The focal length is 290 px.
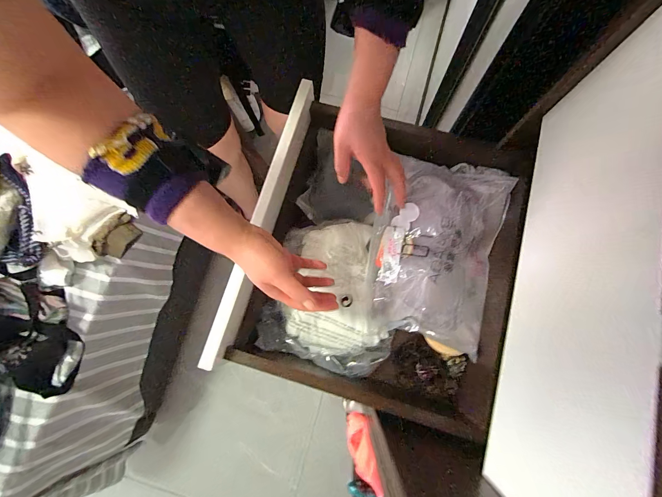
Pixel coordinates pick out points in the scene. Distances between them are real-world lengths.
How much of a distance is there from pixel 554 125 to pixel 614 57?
84 mm

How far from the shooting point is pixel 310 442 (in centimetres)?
101.0

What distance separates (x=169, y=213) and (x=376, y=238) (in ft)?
1.146

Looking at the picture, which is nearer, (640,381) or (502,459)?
(640,381)

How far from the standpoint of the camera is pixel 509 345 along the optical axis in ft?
1.161

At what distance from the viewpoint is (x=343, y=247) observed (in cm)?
51.8

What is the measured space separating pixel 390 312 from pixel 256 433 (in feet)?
2.525

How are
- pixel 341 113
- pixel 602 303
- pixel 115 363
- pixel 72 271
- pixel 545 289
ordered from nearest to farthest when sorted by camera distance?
pixel 602 303 < pixel 545 289 < pixel 341 113 < pixel 72 271 < pixel 115 363

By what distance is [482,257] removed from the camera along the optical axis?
520 millimetres

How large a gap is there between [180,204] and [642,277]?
1.287 feet

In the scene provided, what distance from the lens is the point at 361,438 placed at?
496 millimetres

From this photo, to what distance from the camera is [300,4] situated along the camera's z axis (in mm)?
573

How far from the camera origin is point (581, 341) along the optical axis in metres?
0.258

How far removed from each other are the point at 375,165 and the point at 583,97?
0.259 meters

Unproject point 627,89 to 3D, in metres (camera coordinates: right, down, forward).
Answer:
(0.299, -0.160, 0.294)

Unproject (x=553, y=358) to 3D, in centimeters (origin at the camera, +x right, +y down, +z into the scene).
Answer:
(21.7, 10.7, 28.6)

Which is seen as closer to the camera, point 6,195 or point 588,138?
point 588,138

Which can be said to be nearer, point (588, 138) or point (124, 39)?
point (588, 138)

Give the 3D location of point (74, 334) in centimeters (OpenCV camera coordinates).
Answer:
(-55.7, 18.7, 63.4)

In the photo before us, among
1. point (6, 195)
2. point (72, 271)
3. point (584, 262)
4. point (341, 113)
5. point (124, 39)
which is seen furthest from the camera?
point (72, 271)

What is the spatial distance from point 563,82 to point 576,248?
249 mm

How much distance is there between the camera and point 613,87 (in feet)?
1.027

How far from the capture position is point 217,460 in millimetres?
1089
